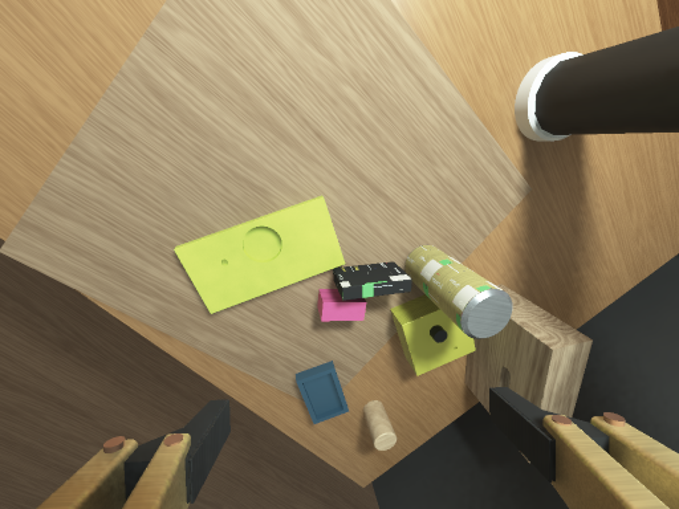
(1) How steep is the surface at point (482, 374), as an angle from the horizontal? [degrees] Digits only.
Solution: 90
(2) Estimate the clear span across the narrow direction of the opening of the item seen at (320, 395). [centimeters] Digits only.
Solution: 4.1
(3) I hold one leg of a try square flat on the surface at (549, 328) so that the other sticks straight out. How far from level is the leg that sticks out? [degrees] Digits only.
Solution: 0
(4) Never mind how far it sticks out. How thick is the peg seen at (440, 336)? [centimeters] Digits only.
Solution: 1.9
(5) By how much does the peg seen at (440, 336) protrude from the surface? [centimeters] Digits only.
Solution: 1.2
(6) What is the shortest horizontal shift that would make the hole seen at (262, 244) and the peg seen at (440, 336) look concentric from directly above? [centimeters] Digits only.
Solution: 24.2
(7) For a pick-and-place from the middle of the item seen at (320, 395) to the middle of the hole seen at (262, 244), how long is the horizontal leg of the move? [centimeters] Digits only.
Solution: 23.8
